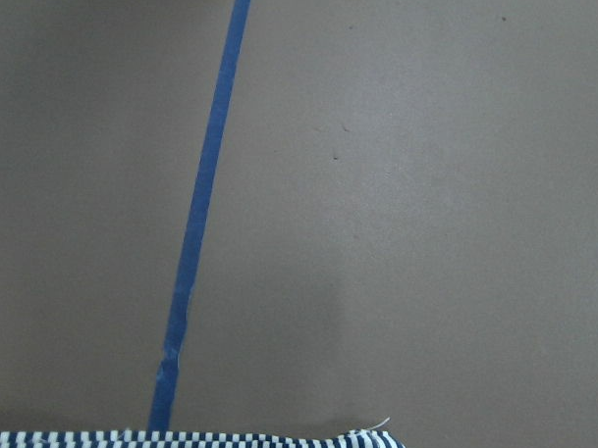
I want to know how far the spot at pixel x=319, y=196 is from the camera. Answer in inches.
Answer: 10.6 in.
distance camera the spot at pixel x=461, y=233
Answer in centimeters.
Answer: 27.6 cm.
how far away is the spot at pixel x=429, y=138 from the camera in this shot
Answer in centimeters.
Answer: 29.4 cm.
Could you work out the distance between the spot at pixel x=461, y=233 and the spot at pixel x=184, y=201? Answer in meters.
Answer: 0.165 m.
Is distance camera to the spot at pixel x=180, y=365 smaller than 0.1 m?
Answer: No.
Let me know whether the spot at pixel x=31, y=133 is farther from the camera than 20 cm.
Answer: Yes.
